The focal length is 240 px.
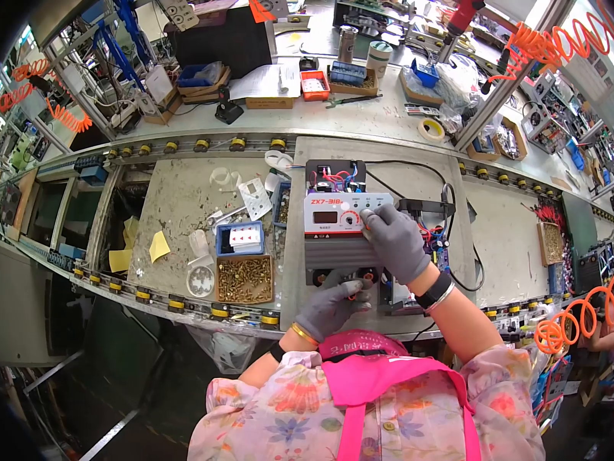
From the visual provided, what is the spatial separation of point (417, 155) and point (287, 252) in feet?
1.770

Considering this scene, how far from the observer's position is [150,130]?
2.490 ft

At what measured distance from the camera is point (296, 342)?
1.104ft

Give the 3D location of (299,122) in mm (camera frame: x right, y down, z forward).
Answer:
(-30, -368, 749)

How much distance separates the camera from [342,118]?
0.757 meters

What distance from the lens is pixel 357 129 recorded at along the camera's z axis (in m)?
0.738

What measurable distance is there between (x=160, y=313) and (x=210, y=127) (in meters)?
0.648

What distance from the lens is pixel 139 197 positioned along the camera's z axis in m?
0.841

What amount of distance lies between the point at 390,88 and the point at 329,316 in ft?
3.043

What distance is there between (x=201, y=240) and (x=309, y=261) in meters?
0.431

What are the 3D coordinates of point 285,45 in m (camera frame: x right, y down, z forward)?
(-0.151, -1.122, 1.106)

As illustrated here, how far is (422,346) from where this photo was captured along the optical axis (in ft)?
3.331

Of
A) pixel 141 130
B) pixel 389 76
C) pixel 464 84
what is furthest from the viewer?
pixel 389 76

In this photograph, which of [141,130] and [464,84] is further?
[141,130]

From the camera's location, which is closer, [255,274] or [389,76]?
[255,274]

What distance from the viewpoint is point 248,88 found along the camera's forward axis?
0.724 metres

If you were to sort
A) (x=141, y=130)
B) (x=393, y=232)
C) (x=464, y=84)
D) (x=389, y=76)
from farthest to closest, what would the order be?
(x=389, y=76) → (x=141, y=130) → (x=464, y=84) → (x=393, y=232)

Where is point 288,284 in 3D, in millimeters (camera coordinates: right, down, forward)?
(-49, 139, 598)

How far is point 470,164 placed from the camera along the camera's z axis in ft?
2.481

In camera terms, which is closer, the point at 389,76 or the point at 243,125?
the point at 243,125

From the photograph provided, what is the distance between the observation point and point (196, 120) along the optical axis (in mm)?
762

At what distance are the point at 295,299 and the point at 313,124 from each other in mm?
560

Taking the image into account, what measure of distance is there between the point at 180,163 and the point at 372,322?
85.5cm
